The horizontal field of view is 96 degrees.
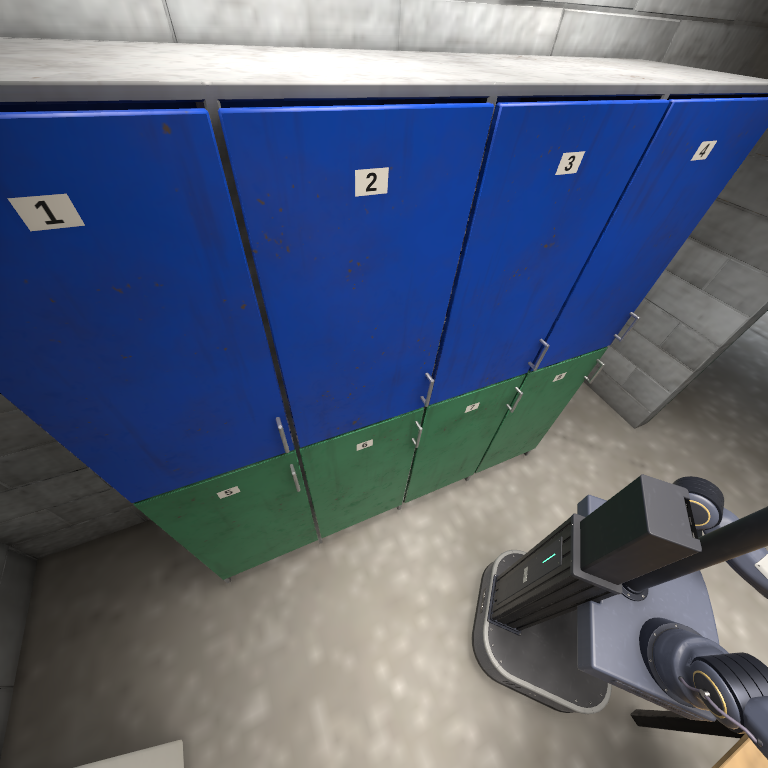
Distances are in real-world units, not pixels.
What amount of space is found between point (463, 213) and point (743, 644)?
2319mm

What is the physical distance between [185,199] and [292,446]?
2.296ft

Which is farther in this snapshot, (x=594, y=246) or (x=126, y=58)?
(x=594, y=246)

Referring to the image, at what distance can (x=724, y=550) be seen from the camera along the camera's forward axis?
2.204ft

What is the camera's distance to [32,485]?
52.44 inches

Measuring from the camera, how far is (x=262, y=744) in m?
1.288

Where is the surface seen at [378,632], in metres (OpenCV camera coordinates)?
(-0.025, 1.108, 1.535)

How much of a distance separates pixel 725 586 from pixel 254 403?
7.999 feet

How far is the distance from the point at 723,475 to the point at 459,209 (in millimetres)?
2651

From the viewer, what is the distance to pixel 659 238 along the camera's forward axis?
3.455 ft

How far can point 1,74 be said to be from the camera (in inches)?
15.49

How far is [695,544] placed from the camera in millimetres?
638

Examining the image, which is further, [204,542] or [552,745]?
[552,745]

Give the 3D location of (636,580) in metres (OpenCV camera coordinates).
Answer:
(0.645, 0.502, 0.880)

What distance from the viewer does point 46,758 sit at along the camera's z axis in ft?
4.052

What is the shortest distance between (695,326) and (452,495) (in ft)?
5.352

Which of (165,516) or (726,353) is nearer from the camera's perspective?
(165,516)

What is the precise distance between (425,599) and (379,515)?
45.1cm

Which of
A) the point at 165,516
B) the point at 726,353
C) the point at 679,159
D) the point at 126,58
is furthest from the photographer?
the point at 726,353

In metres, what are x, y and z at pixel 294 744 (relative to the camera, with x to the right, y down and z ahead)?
(-0.336, 1.353, 1.292)

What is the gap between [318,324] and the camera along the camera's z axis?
2.453 feet

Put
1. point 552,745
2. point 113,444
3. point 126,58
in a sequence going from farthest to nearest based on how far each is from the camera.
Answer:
point 552,745 → point 113,444 → point 126,58

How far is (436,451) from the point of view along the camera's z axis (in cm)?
149.7
